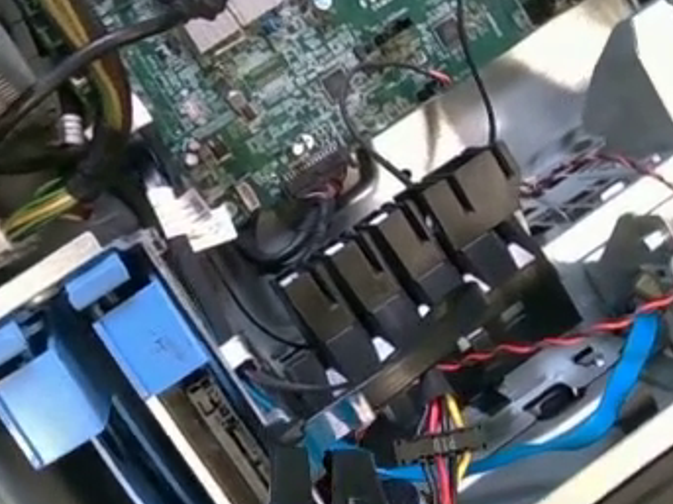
From where the picture was taken, the point at [297, 503] is about 0.119m away.
From where the picture was taken, the point at [418, 157] is about 0.382m away.
From where the picture was taken, the point at [630, 42] is about 0.301m away.
From where the picture was taken, the point at [69, 20] is about 0.250m away.
From where the picture was taken, the point at [489, 12] is about 0.373m away.
From where the picture was taken, the point at [526, 491] is about 0.228m away.
